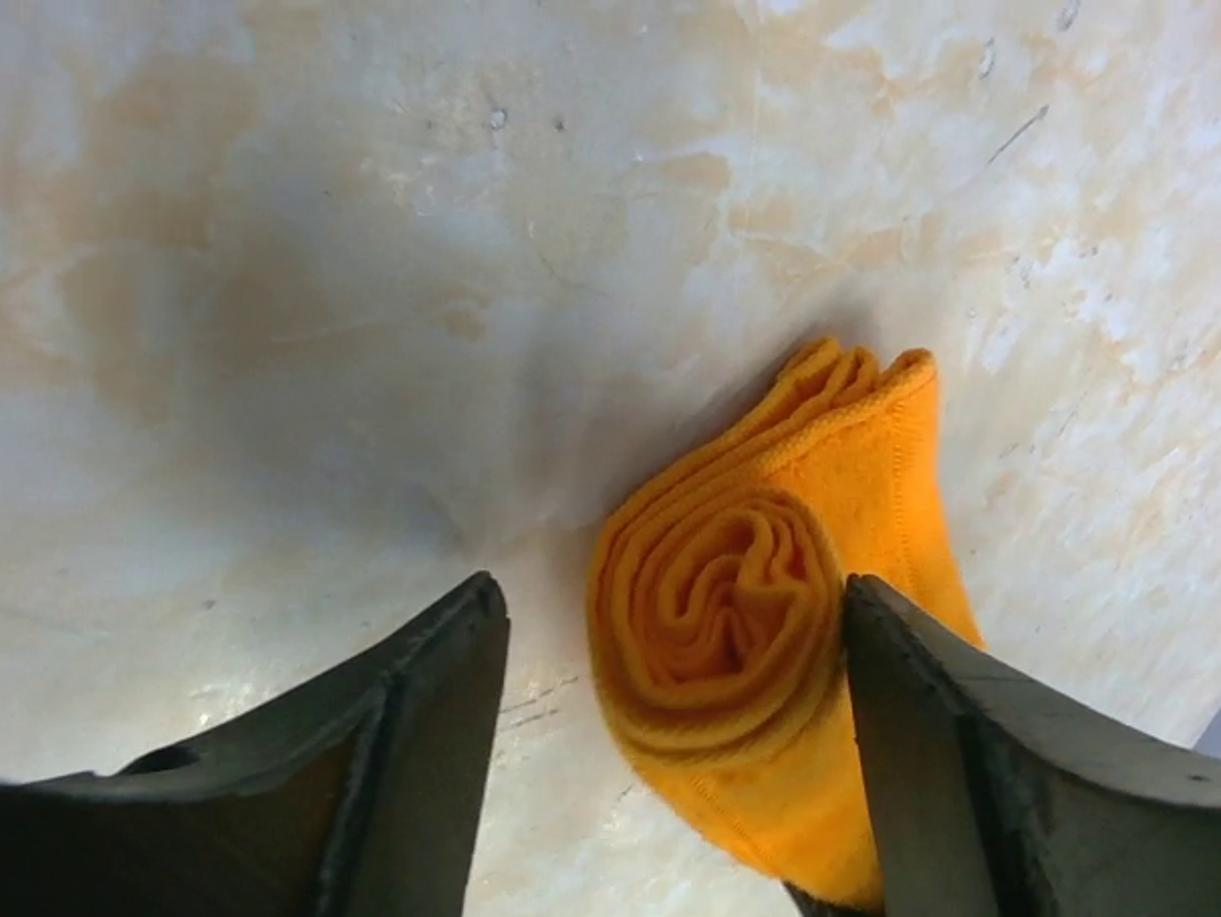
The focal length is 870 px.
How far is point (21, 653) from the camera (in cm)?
11.5
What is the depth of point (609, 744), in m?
0.206
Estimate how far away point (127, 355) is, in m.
0.105
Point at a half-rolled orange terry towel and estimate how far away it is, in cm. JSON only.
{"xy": [798, 504], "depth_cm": 15.2}
